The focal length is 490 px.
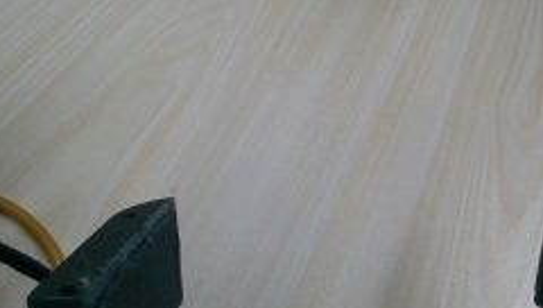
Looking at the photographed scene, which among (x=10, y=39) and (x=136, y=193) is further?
(x=10, y=39)

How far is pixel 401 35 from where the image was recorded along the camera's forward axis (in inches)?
9.96

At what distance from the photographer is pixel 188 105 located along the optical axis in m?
0.232

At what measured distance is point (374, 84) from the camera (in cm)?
23.2

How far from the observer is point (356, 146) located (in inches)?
8.25

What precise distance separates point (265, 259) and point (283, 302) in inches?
0.72

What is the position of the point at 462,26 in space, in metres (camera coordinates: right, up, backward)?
(0.100, 0.067, -0.254)

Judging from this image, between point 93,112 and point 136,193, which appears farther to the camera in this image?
point 93,112

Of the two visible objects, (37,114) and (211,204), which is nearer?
(211,204)

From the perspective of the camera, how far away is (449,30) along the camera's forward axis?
0.828ft

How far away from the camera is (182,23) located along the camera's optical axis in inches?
10.62

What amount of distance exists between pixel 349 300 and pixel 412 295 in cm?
2.3

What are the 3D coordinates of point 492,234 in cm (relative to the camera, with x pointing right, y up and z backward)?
(8.4, -3.0, -17.8)

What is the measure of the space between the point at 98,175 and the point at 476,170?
157mm

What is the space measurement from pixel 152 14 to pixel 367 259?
181 mm

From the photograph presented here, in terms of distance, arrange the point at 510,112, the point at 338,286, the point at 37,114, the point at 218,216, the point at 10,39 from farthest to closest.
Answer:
the point at 10,39, the point at 37,114, the point at 510,112, the point at 218,216, the point at 338,286

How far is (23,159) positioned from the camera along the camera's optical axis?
220 mm

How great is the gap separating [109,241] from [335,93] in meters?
0.165

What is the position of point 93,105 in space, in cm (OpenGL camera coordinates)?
(-8.1, 2.2, -23.7)

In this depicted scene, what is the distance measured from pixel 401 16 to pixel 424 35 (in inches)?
0.70

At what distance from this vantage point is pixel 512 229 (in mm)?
178

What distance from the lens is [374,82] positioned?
0.233 m

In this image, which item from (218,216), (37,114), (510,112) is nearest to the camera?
(218,216)
